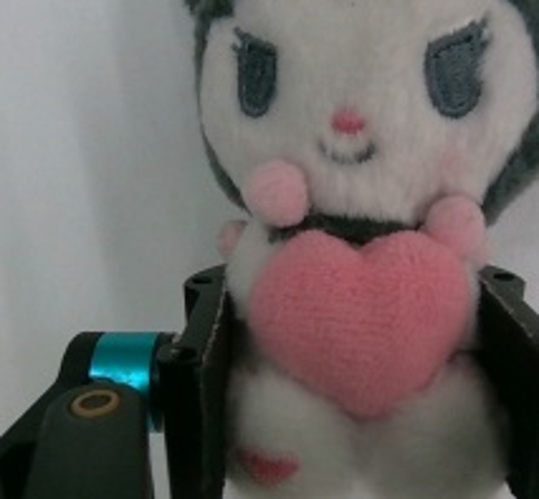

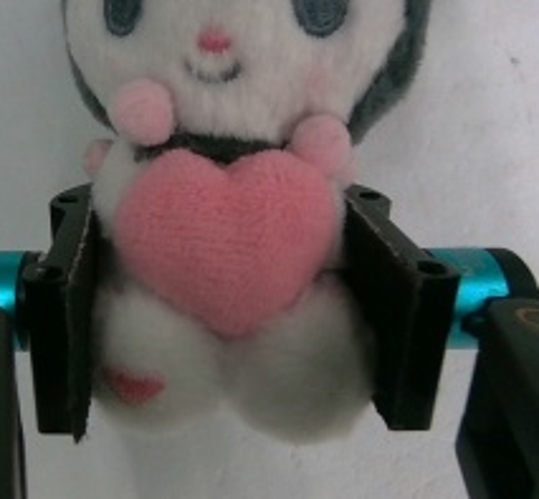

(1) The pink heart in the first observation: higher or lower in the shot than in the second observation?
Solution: lower
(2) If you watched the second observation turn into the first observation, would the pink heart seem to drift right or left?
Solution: right
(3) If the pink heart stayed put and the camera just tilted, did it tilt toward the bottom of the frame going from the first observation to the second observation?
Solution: yes
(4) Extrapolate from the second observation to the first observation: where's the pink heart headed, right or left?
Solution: right
